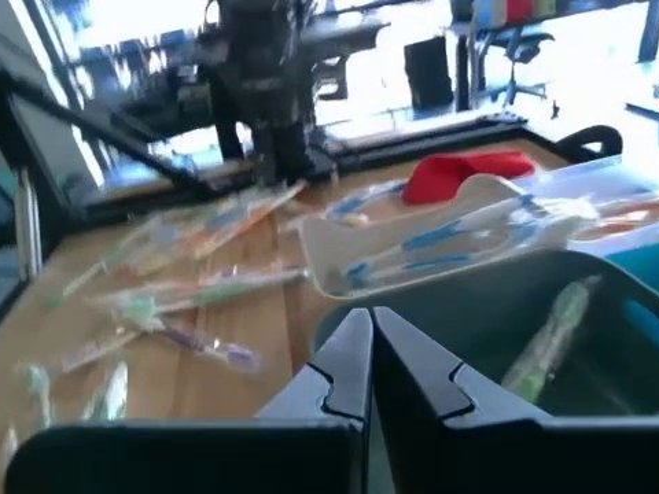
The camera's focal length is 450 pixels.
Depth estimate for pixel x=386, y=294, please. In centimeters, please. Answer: I'd estimate 30.1 cm.
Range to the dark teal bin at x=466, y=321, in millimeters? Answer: Maybe 318 mm.
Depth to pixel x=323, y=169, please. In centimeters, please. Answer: That's 66.2 cm.
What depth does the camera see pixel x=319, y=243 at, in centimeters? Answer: About 41.9 cm from the camera.
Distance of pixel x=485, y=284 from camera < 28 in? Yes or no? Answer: Yes.
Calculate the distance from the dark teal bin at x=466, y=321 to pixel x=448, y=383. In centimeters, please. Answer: Roughly 26.6 cm in a straight line.
